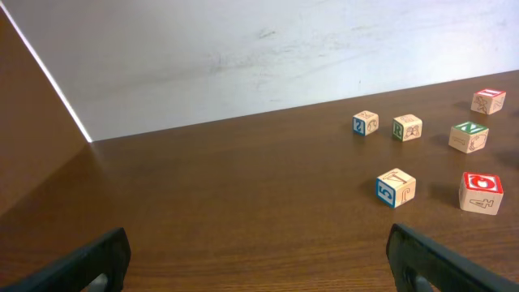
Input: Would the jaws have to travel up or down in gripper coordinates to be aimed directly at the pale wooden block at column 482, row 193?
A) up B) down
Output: B)
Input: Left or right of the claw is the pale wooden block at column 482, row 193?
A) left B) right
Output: B)
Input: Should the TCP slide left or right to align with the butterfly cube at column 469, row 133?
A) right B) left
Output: A)
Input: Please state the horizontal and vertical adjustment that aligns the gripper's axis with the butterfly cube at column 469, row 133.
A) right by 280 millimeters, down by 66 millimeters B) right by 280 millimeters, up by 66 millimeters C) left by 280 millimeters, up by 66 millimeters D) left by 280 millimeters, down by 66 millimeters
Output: A)
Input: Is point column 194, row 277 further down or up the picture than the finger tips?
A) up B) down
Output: B)
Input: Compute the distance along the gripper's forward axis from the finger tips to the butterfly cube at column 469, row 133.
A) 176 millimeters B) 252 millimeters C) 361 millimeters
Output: B)
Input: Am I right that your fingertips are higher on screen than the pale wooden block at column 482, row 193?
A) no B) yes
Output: A)
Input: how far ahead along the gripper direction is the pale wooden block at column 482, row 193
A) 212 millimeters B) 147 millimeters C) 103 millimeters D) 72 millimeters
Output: B)
